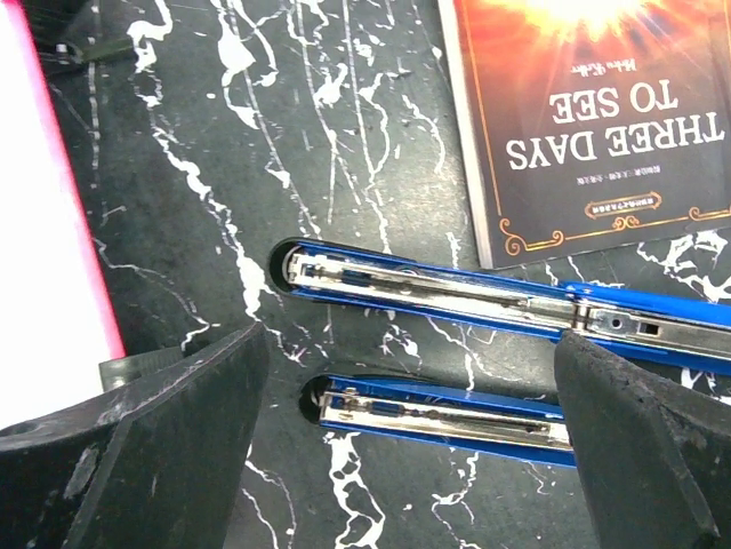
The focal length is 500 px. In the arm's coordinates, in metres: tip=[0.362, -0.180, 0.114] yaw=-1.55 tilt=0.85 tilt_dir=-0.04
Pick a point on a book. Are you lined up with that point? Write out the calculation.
Book: pixel (601, 94)
Spot straight below the gripper: (399, 314)
Gap right in the picture ≈ 0.096 m
Gap up in the picture ≈ 0.103 m
Picture right, in the arm's axes = (cos(yaw), sin(yaw)) = (cos(-1.55), sin(-1.55)) = (0.021, -1.000)
Picture up, in the arm's axes = (-sin(yaw), cos(yaw)) = (1.000, 0.021)
Move = gap right · picture right + gap up · picture up = 0.096 · (0.021, -1.000) + 0.103 · (1.000, 0.021) = (0.105, -0.094) m
Target = tip + move = (0.362, -0.180) + (0.105, -0.094) = (0.467, -0.274) m
Distance to move = √(0.105² + (-0.094)²) = 0.141 m
Lined up (within 0.02 m)? 0.141 ≥ 0.02, so no
